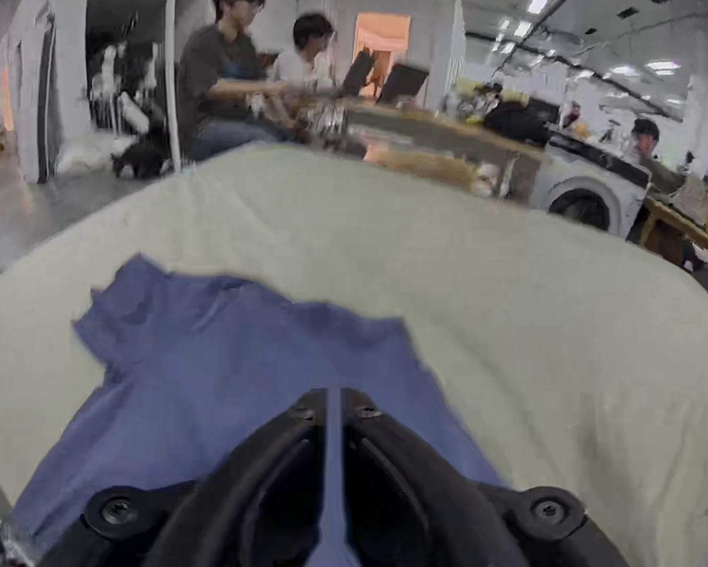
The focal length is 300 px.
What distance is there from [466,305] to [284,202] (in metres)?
0.31

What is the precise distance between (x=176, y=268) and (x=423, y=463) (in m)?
0.34

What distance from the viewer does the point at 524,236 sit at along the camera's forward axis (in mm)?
525

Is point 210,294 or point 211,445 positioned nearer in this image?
point 211,445

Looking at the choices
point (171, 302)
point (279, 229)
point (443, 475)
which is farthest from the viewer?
point (279, 229)

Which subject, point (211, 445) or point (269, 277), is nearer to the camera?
point (211, 445)

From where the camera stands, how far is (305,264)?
0.35 metres

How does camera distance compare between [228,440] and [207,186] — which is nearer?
[228,440]

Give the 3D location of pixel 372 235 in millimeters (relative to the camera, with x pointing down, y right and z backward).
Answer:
(-69, 27, -423)

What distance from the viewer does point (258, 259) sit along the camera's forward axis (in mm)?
345

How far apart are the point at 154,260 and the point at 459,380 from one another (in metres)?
0.38

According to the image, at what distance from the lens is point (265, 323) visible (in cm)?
27.5

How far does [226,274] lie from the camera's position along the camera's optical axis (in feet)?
1.03

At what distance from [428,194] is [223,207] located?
38.7 cm

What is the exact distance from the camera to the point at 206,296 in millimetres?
288

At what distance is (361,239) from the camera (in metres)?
0.41

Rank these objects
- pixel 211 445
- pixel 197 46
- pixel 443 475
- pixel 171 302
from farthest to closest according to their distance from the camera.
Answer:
pixel 197 46, pixel 171 302, pixel 211 445, pixel 443 475

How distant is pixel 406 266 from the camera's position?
0.39m

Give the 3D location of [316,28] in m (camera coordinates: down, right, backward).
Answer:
(-1.248, -0.162, -1.088)

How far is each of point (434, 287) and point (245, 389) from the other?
0.826 ft

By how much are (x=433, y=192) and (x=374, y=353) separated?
0.42m

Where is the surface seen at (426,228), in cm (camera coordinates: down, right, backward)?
(-8.6, 11.7, -46.2)

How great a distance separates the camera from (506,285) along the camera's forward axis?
0.40 m
